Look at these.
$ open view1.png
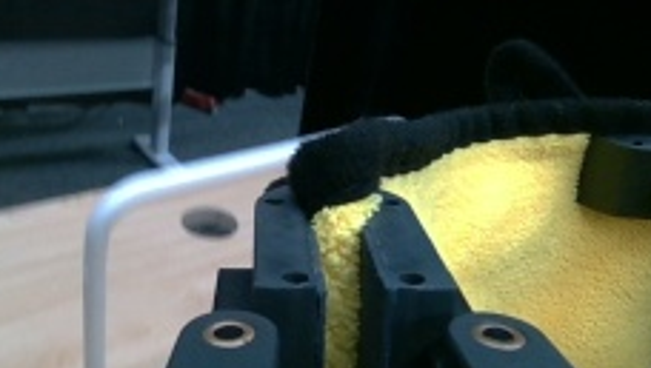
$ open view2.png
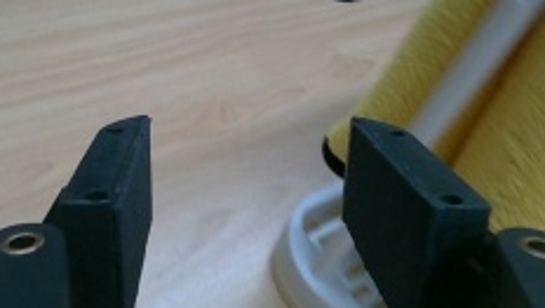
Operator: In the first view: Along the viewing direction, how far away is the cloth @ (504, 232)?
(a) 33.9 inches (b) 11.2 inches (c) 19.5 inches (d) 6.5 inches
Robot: d
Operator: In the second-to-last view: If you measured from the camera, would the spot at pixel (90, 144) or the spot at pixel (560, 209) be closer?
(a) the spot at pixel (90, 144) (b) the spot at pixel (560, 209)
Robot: b
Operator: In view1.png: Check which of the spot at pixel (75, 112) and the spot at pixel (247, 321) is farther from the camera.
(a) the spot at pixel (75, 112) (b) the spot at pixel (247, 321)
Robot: a
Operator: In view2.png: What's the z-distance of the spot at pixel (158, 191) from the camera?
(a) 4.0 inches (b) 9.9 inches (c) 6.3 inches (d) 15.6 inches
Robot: b
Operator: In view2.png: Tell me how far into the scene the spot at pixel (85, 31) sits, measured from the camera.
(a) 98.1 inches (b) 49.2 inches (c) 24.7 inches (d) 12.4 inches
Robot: d
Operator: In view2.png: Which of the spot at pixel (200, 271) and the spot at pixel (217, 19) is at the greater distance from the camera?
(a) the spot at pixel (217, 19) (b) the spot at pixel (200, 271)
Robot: a
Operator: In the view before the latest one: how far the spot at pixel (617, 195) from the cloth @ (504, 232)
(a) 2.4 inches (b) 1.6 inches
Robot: b
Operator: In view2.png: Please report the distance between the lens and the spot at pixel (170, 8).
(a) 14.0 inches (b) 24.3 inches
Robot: a
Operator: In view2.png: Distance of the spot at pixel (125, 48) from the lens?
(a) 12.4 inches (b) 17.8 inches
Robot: a
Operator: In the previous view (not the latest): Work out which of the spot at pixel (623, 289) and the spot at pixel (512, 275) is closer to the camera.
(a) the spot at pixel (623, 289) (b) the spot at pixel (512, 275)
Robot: b
